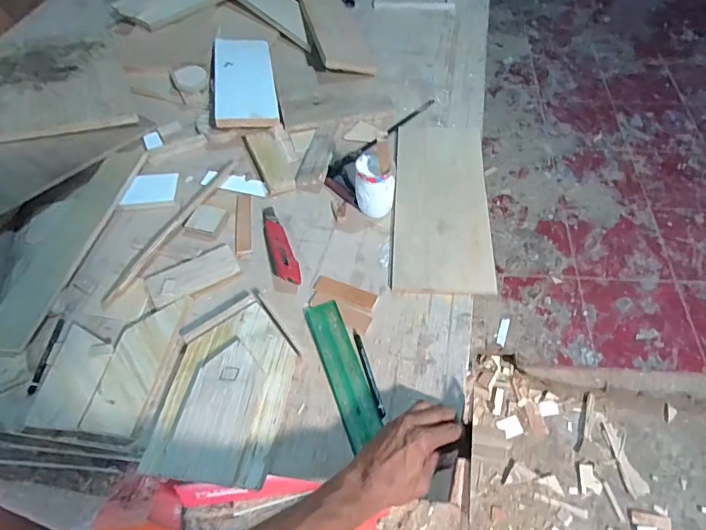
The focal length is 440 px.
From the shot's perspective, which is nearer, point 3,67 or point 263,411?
point 263,411

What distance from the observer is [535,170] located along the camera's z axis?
63.56 inches

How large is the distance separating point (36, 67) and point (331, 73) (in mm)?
563

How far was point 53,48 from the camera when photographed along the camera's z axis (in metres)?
0.966

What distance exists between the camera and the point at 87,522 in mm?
616

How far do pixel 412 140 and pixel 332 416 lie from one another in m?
0.539

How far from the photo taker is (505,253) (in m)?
1.423

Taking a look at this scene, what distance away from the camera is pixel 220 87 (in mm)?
882

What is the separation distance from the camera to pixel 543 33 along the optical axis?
7.197ft

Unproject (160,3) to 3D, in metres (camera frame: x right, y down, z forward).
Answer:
(-0.447, -0.613, 1.087)

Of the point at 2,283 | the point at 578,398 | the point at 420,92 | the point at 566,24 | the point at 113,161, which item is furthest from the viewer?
the point at 566,24

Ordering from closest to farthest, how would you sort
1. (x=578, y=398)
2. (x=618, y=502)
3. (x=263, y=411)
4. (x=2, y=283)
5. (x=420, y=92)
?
1. (x=263, y=411)
2. (x=2, y=283)
3. (x=420, y=92)
4. (x=618, y=502)
5. (x=578, y=398)

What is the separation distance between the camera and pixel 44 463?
0.641 metres

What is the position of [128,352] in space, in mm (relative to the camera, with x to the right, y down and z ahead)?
(-298, 118, 626)

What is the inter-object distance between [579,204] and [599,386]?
660 millimetres

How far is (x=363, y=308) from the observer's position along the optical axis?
2.130ft

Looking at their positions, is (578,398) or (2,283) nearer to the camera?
(2,283)

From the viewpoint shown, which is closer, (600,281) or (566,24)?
(600,281)

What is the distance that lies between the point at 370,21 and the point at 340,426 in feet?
3.170

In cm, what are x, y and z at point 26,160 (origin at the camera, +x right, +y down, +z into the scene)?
(-53.0, -17.1, 78.1)

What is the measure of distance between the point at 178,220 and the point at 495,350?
0.907 meters

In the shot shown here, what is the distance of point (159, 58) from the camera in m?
0.983

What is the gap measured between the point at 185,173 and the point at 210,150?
7.1 centimetres
